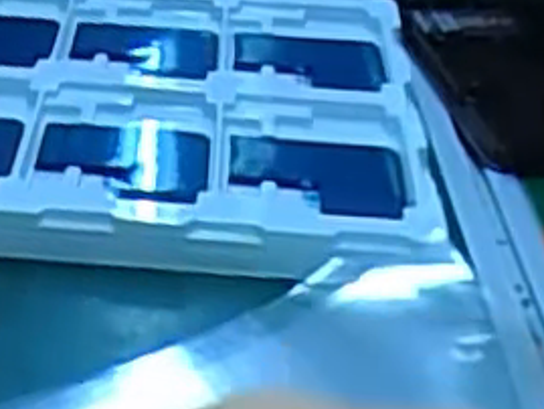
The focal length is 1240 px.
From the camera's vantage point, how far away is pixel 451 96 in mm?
805

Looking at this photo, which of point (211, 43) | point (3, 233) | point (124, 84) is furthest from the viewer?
point (211, 43)

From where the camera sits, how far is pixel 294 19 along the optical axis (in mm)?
834

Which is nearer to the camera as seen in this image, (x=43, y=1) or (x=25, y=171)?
(x=25, y=171)

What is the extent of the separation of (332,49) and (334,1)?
0.07m

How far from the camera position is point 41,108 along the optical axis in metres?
0.70

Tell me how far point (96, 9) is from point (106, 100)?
0.13 m

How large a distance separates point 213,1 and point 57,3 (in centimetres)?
10.5

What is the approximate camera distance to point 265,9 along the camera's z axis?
837mm

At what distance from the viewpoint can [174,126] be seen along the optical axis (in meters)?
0.70

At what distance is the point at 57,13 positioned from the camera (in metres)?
0.82

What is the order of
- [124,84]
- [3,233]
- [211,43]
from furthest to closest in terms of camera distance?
[211,43] → [124,84] → [3,233]

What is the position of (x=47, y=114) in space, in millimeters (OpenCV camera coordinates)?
(-128, -51, 702)

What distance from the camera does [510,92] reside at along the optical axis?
0.81 metres

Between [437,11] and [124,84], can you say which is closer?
[124,84]

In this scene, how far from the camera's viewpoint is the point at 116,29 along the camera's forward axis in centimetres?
80.4

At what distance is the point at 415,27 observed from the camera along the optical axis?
87.5 cm

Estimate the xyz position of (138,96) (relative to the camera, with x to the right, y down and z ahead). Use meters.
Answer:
(-0.077, -0.063, 0.717)

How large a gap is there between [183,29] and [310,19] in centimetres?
8.5

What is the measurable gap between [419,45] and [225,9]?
0.466ft

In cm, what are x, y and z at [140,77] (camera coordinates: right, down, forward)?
(-7.7, -7.5, 73.2)

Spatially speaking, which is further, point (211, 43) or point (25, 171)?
point (211, 43)
